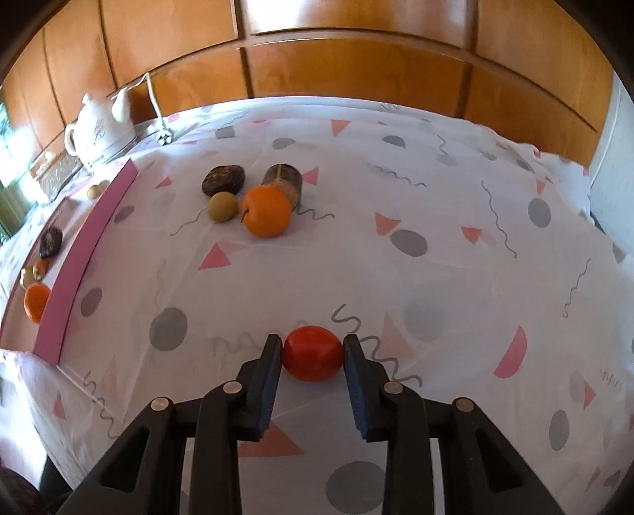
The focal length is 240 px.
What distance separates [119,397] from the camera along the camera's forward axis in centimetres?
10.8

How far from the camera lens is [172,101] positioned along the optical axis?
36.9 cm

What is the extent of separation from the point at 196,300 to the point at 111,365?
0.085 meters

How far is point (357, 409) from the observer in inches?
3.05

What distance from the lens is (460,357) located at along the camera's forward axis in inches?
4.78

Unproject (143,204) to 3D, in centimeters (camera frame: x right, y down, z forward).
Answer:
(-19.7, -8.5, 22.7)

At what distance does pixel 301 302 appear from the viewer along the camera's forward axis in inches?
5.96

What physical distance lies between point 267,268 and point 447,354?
131mm

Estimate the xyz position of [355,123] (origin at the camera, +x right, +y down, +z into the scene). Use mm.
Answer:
(55, -192, 258)

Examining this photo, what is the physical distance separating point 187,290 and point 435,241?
0.193m

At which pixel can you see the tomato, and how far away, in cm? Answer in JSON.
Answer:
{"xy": [313, 358], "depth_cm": 10.7}

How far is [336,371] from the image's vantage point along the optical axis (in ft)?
0.367

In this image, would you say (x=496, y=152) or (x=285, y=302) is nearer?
(x=285, y=302)

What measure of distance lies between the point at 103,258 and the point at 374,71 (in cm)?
46.4

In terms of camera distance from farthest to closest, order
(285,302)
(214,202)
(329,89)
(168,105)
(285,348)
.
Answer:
(168,105) → (329,89) → (214,202) → (285,302) → (285,348)

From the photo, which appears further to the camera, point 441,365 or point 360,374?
point 441,365

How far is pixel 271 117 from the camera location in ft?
1.086

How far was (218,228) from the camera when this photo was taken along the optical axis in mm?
194
